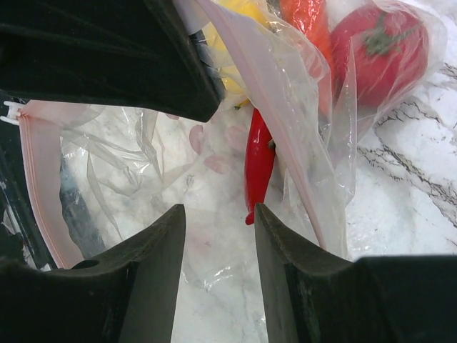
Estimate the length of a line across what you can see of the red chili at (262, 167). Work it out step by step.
Physical span ~ 2.4 cm
Edge pixels: (245, 166), (272, 168)
Apparent span = sqrt((272 - 245)**2 + (168 - 166)**2) = 27 px
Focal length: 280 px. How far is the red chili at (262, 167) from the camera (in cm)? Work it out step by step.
Depth = focal length * physical span / apparent span = 280 * 2.4 / 27 = 24.9 cm
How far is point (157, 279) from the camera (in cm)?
8.8
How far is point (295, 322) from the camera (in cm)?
6.1
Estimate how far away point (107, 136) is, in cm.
32.4
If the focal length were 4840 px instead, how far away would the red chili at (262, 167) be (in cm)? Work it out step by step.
Depth = focal length * physical span / apparent span = 4840 * 2.4 / 27 = 430.2 cm
